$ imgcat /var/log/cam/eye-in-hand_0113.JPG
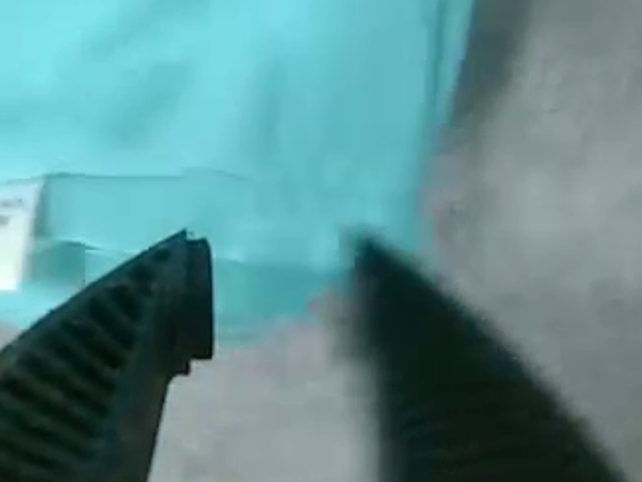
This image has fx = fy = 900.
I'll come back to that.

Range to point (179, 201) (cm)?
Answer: 16.4 centimeters
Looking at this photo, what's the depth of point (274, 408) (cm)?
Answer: 19.6 centimeters
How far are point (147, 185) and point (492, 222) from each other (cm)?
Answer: 6.8 centimeters
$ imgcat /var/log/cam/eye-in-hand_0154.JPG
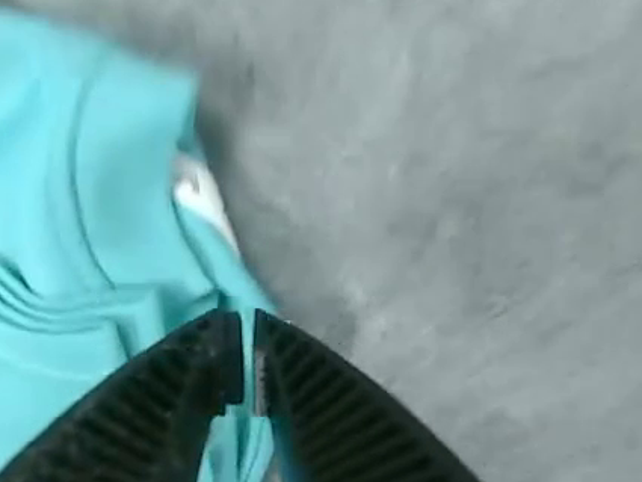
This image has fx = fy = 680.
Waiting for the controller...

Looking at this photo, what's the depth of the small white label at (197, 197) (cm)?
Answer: 15.1 centimeters
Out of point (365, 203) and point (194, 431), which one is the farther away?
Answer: Point (365, 203)
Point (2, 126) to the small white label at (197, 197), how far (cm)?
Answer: 4.4 centimeters
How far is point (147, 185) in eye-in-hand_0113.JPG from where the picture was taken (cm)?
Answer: 16.3 centimeters
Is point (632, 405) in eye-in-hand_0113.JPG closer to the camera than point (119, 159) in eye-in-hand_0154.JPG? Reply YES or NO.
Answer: NO
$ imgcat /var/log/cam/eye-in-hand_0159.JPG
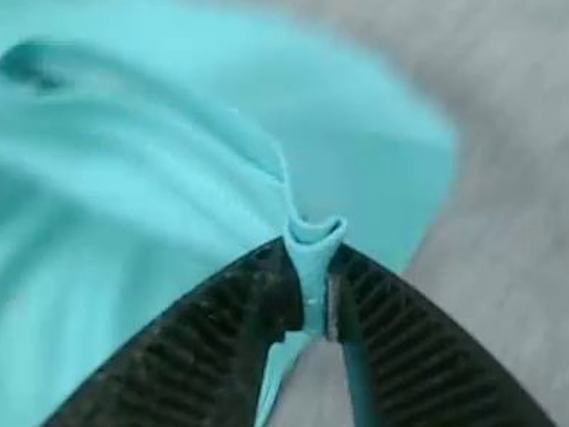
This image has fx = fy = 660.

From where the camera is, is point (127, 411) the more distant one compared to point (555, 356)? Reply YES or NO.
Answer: NO
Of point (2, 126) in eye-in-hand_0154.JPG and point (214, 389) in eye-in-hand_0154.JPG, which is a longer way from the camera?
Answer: Point (2, 126) in eye-in-hand_0154.JPG
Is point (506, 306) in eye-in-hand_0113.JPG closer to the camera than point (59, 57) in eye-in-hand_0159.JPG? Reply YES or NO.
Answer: YES
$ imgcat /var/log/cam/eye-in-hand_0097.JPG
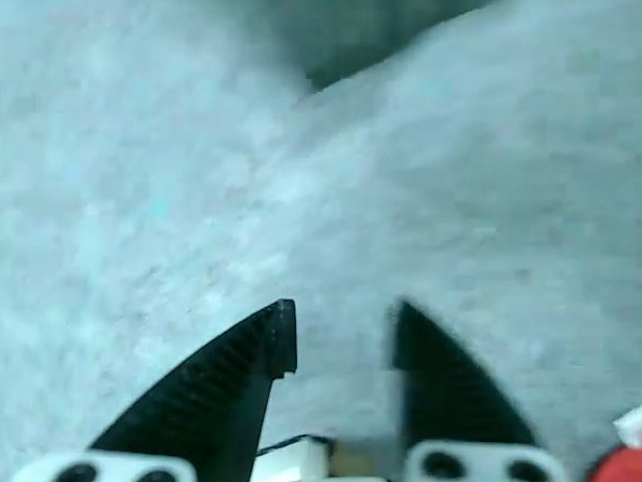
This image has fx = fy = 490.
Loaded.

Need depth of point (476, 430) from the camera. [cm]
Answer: 8.5 centimeters
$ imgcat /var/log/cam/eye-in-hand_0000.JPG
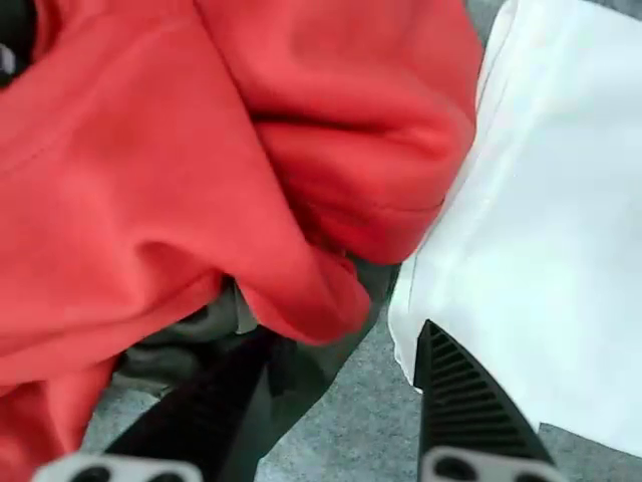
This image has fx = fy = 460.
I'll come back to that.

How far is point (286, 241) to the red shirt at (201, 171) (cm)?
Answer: 2.2 centimeters
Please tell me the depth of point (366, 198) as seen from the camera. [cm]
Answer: 10.2 centimeters
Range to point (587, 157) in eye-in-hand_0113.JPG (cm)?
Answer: 17.5 centimeters
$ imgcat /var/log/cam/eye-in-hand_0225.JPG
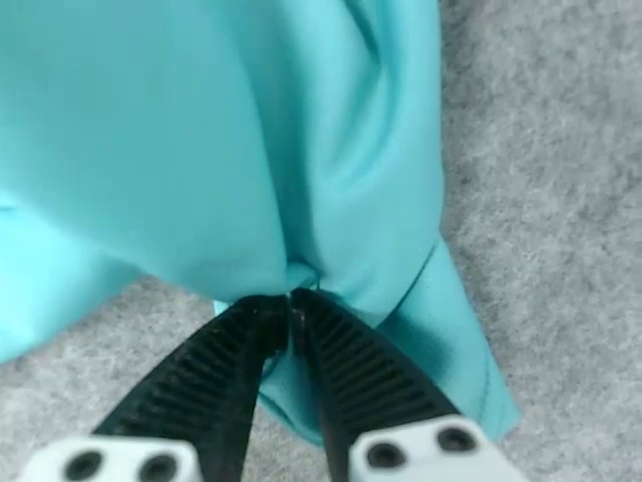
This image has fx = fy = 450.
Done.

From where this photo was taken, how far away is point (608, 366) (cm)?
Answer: 12.9 centimeters
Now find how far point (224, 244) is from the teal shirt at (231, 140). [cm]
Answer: 2.5 centimeters
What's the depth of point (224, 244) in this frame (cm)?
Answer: 11.0 centimeters
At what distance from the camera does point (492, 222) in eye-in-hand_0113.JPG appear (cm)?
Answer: 18.0 centimeters
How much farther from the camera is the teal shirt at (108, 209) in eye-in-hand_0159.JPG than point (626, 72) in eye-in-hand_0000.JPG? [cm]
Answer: 10.9 centimeters
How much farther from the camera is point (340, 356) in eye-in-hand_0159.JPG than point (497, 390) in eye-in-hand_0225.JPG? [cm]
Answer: 15.3 centimeters
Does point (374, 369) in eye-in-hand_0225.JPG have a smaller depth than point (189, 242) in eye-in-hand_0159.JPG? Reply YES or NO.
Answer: YES
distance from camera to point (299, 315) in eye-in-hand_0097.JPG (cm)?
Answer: 17.8 centimeters
